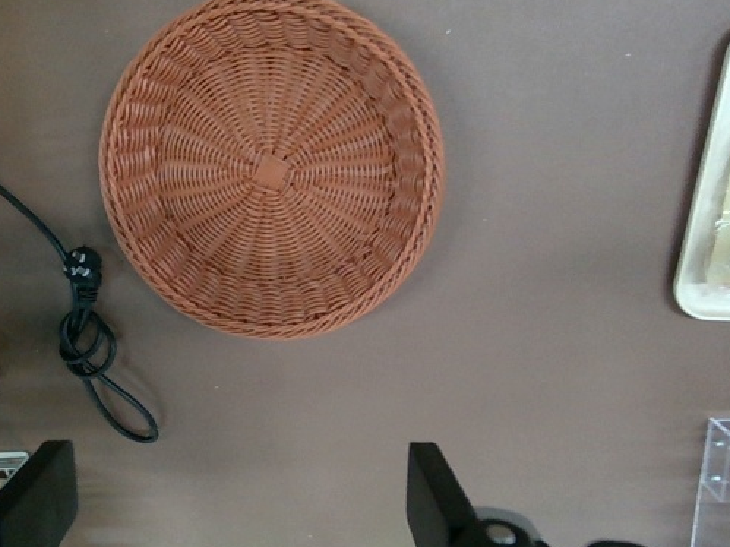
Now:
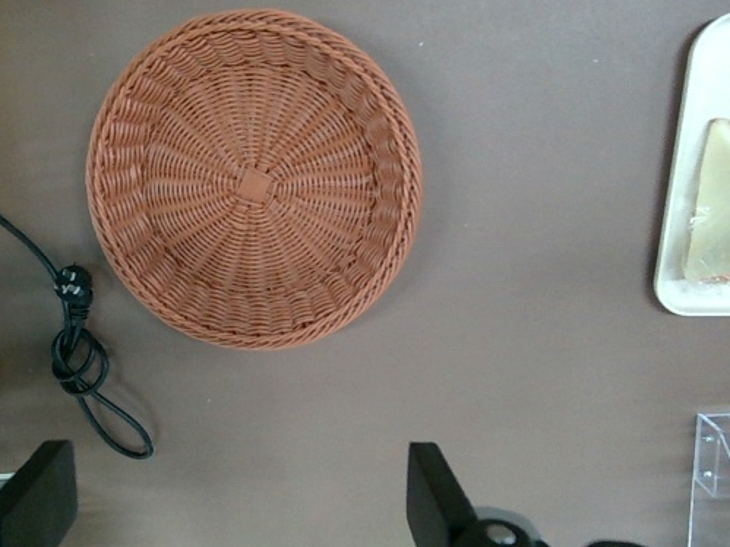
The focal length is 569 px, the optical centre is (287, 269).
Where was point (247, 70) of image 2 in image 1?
[268, 53]
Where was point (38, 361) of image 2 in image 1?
[45, 342]
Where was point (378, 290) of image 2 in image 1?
[393, 283]
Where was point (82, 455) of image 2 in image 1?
[87, 438]
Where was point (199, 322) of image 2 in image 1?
[210, 309]
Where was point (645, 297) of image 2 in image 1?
[664, 300]
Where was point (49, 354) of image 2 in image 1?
[56, 335]
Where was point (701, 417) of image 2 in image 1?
[713, 422]
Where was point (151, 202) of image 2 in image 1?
[164, 185]
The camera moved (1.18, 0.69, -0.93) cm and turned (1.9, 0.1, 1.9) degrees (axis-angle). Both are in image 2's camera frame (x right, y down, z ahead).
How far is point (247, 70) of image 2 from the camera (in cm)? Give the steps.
Same point in image 1: (268, 53)
Lens distortion: small
Without the rotation = (268, 53) rotated by (-1.9, -0.1, -1.9) degrees = (260, 75)
Parallax in x = 260 - 247 = 13 px
Pixels from centre = 260 - 287 = -27 px
Depth = (focal length * move right - pixels from centre * move ahead) / parallax = (569 * 1.18 - (-27) * (-0.93)) / 13 = (671.42 - 25.11) / 13 = 646.31 / 13 = 49.7 cm
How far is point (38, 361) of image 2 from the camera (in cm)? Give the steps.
Same point in image 1: (45, 342)
Lens distortion: small
Without the rotation = (45, 342) rotated by (-1.9, -0.1, -1.9) degrees = (45, 369)
Parallax in y = 369 - 361 = 8 px, too small to triangulate
Depth ~ 61.4 cm
